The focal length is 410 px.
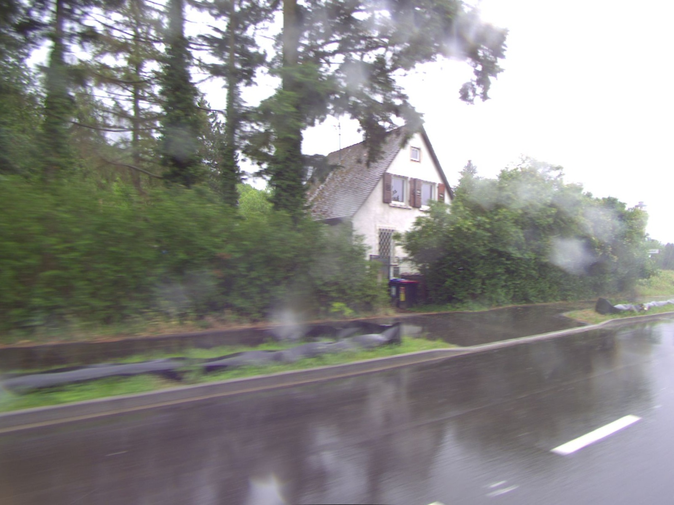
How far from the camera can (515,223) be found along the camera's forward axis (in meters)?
13.8

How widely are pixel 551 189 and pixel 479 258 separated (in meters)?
4.02

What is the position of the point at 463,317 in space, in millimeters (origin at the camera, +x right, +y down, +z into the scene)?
(4298, 2129, 13959)

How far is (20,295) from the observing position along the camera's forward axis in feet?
24.4

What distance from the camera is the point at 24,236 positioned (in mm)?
7583

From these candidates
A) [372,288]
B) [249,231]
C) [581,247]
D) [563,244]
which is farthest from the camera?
[581,247]

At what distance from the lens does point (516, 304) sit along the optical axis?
1498cm

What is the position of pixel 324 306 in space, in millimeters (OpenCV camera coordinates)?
(-344, 1380, 11001)

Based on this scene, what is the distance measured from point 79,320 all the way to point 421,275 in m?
11.6

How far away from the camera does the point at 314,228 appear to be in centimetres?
1024

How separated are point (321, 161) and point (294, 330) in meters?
5.40

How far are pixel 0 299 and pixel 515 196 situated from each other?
13807 millimetres

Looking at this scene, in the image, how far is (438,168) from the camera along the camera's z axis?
74.4 ft

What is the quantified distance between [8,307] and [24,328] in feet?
1.47

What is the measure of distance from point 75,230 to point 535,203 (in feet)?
43.7

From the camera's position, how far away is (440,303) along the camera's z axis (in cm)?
1399

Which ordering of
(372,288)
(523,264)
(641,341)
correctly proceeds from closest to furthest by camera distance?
(372,288) < (523,264) < (641,341)

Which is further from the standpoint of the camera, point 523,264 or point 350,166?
point 350,166

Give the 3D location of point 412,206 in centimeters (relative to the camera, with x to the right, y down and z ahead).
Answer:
(394, -231, 2163)

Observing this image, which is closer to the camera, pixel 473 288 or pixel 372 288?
pixel 372 288

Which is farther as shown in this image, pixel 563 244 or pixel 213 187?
pixel 563 244

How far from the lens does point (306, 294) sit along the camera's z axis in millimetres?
10384

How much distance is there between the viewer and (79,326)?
7.86m
